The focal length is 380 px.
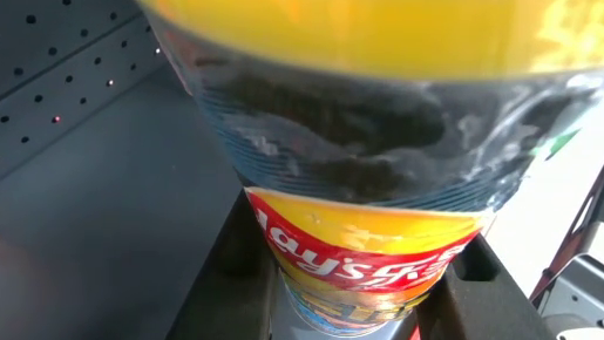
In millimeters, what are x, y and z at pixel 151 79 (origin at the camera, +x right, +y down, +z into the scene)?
(-131, -80, 343)

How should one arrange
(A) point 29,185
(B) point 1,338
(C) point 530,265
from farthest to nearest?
(C) point 530,265, (A) point 29,185, (B) point 1,338

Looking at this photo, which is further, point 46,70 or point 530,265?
point 530,265

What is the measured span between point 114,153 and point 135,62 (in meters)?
0.079

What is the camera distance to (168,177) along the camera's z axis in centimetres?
29.4

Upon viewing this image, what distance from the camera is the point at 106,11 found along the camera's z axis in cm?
27.8

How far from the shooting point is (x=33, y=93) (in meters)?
0.268

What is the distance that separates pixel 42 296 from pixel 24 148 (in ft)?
0.365

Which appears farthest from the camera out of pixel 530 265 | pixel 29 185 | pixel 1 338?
pixel 530 265

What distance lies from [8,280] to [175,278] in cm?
10.4

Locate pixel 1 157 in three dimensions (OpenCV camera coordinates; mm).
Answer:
(-211, -9, 275)

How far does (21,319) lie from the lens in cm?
23.4

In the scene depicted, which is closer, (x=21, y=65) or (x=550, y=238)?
(x=21, y=65)

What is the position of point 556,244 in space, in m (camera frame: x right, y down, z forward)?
(0.305, 0.089, 0.451)

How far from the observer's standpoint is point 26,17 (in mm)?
240

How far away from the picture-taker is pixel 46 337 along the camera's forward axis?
0.755 ft

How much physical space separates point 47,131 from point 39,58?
0.195ft

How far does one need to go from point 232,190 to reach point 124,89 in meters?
0.134

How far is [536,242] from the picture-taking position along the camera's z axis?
17.37 inches

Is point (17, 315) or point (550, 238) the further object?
point (550, 238)

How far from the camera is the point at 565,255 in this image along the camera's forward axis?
43.6 centimetres

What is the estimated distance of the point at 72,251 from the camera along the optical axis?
25.9 cm

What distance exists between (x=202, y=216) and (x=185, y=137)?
7.2cm
